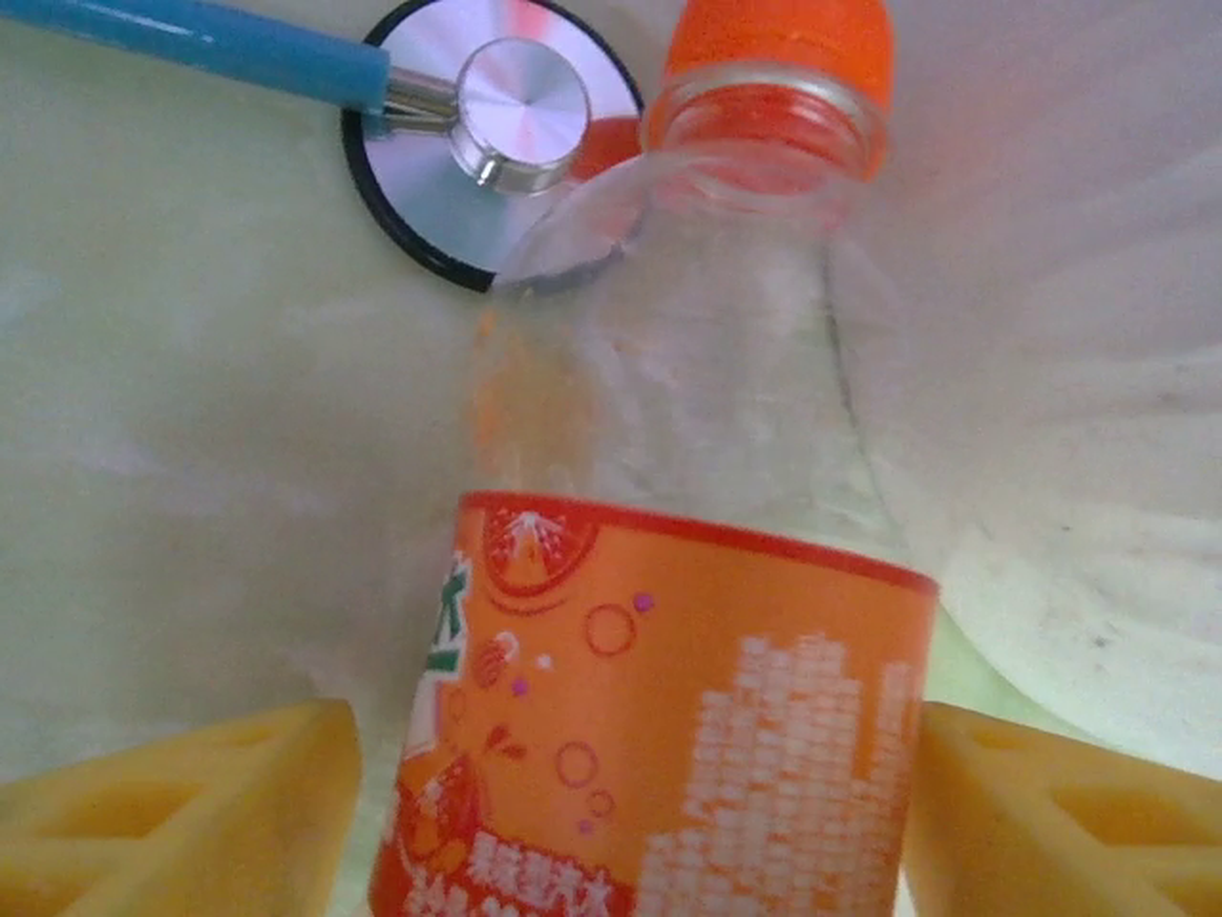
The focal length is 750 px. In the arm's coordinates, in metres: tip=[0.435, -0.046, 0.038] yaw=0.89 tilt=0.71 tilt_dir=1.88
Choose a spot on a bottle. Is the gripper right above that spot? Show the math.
Bottle: pixel (669, 696)
Spot straight below the gripper: (619, 692)
Offset right in the image ~ -0.011 m (measured in the arm's xy plane; from this camera angle, the point appears right of the landing spot)
Offset up in the image ~ 0.007 m
Image right, in the arm's axes = (cos(yaw), sin(yaw)) = (cos(0.89), sin(0.89)) = (0.629, 0.777)
Image up, in the arm's axes = (-sin(yaw), cos(yaw)) = (-0.777, 0.629)
Move = offset right * image right + offset up * image up = -0.011 * (0.629, 0.777) + 0.007 * (-0.777, 0.629) = (-0.012, -0.004) m
Target = tip + move = (0.435, -0.046) + (-0.012, -0.004) = (0.423, -0.050) m
Length of the move = sqrt((-0.012)**2 + (-0.004)**2) = 0.013 m
Lined up (within 0.02 m)? 0.013 < 0.02, so yes
